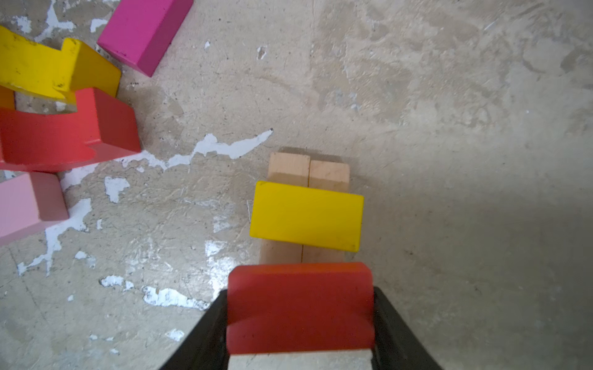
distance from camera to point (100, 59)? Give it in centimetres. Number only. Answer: 12.7
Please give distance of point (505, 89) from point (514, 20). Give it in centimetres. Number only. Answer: 5.1
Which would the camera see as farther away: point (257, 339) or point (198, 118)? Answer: point (198, 118)
